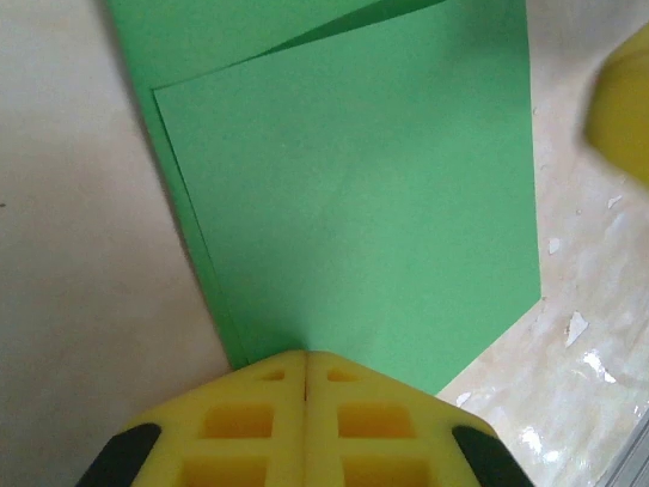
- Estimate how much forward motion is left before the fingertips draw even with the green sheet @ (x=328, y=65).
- 1.7 centimeters
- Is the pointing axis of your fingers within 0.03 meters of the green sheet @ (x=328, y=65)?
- no
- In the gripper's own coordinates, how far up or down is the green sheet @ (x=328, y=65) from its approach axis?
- 5.7 centimeters up
